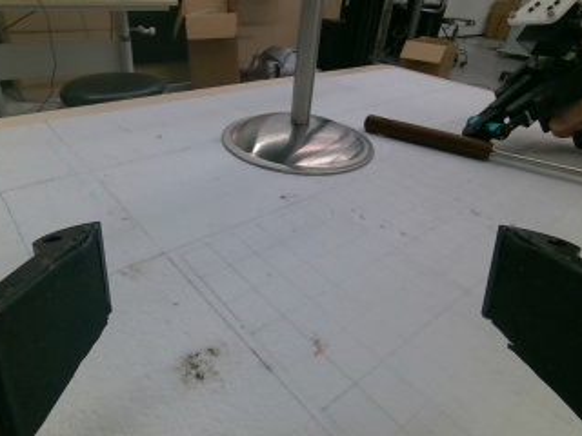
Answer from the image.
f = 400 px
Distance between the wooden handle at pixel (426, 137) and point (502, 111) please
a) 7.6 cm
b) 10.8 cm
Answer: a) 7.6 cm
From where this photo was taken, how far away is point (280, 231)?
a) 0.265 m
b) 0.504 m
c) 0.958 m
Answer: a) 0.265 m
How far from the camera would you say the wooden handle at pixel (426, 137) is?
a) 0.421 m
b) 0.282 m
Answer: a) 0.421 m
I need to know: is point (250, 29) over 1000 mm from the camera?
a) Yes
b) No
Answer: a) Yes
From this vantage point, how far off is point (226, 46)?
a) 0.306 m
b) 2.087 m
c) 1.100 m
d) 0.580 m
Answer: b) 2.087 m
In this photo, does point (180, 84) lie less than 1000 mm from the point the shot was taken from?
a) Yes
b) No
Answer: b) No
